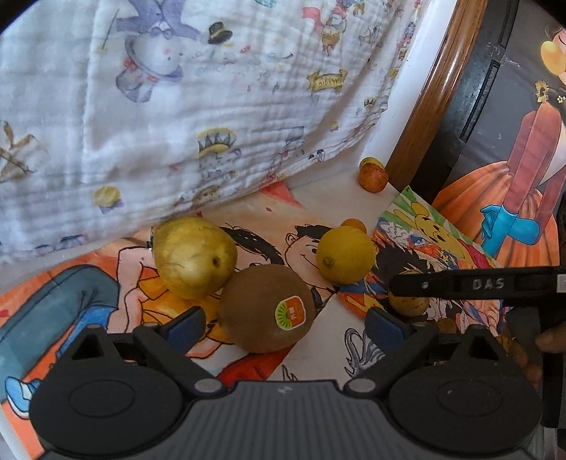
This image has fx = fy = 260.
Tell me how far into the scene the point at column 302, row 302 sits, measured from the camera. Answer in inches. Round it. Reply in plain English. Roughly 6 in.
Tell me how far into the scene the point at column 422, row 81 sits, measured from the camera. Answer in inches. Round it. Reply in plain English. Roughly 18 in.
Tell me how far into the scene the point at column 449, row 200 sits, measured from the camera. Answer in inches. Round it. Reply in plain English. Roughly 28 in.
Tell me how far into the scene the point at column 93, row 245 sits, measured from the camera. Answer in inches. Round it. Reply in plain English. Roughly 6 in.
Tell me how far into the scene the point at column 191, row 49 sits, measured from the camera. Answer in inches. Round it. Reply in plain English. Roughly 4 in.
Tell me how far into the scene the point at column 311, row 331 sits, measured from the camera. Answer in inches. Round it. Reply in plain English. Roughly 7 in.
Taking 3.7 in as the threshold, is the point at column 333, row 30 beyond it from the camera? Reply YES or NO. YES
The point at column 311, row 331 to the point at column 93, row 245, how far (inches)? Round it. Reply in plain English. ~7 in
